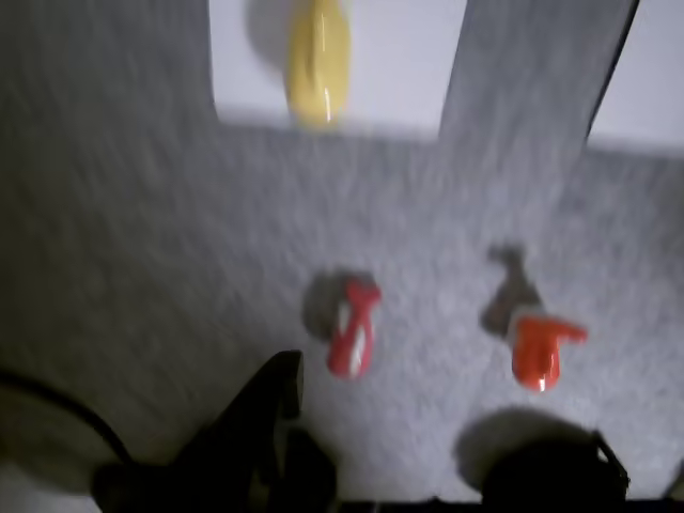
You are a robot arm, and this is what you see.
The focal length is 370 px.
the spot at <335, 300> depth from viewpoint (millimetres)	295
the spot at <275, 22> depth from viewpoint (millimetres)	205
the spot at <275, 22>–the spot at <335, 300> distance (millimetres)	189
